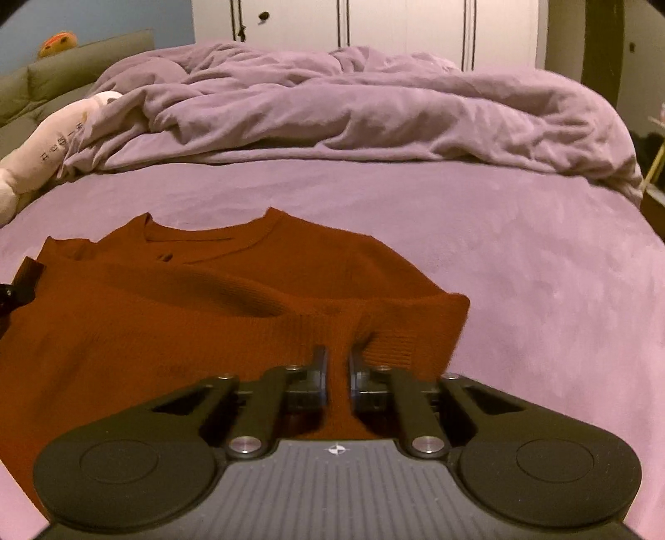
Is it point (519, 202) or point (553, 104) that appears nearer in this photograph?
point (519, 202)

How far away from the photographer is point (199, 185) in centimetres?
42.3

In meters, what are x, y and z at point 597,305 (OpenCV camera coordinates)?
(0.230, 0.022, 0.202)

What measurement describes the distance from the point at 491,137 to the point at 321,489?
0.53m

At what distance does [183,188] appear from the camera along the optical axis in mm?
423

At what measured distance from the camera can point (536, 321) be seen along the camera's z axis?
0.20m

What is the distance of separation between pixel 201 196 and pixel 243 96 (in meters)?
0.28

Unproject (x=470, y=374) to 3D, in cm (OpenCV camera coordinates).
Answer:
(8.2, 5.8, 17.4)

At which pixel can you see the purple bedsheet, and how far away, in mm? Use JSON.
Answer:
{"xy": [520, 258], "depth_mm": 254}

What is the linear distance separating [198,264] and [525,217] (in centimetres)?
34.2

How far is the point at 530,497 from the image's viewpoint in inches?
1.41

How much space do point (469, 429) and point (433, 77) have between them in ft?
2.05

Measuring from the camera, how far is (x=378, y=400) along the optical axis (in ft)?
0.31

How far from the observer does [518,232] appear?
0.924 feet

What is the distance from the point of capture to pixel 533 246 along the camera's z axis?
26.5cm

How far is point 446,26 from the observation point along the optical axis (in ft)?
4.35

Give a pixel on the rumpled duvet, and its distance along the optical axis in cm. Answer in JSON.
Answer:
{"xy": [353, 112], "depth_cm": 43.4}

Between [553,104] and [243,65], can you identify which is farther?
[243,65]

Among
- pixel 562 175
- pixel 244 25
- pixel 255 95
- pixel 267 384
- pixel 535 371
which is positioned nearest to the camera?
pixel 267 384
